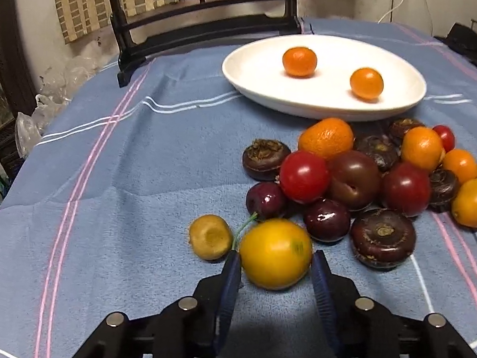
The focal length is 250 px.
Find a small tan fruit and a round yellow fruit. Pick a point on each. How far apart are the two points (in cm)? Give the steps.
Small tan fruit: at (210, 236), depth ≈ 13.7 cm
Round yellow fruit: at (274, 250), depth ≈ 11.9 cm
Difference in the image plane ≈ 3.7 cm
Depth difference = 13.7 − 11.9 = 1.8 cm
Total distance = √(difference in the image plane² + depth difference²) = √(3.7² + 1.8²) = 4.1 cm
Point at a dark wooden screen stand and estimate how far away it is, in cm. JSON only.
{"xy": [206, 27], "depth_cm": 38.0}
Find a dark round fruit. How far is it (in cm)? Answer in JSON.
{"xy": [383, 236], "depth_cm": 13.3}
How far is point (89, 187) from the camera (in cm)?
19.1
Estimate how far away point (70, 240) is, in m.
0.156
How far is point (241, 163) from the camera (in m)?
0.201
